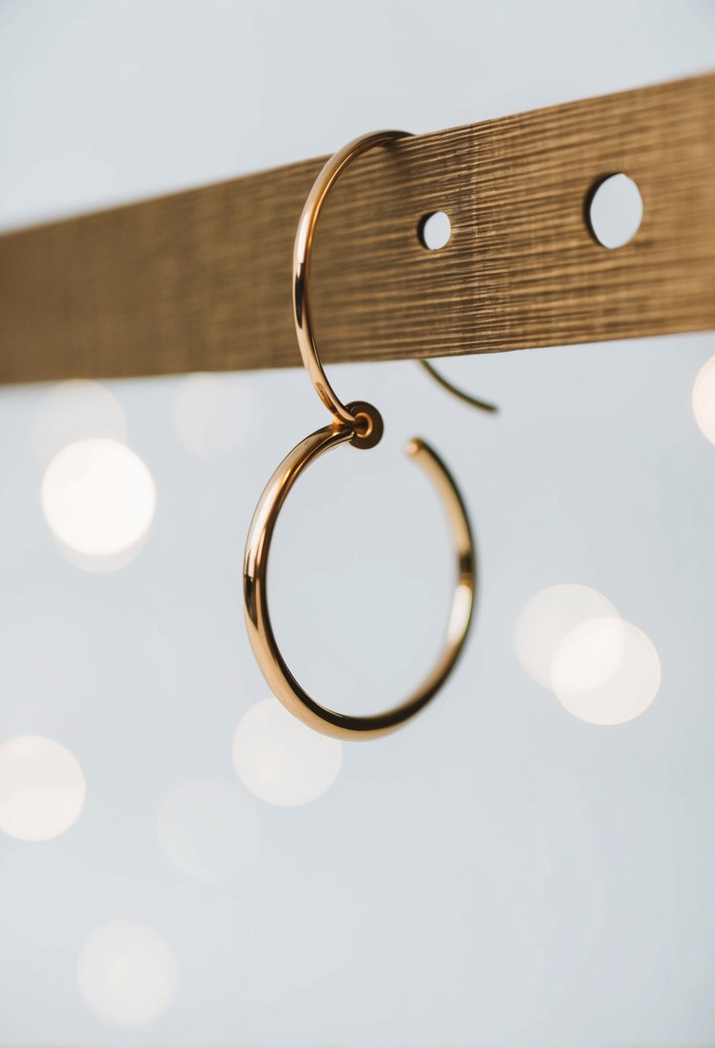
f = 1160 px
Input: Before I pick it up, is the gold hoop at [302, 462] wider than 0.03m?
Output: No
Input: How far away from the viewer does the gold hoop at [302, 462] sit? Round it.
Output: About 8cm
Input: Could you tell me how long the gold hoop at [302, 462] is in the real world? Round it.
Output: About 4cm
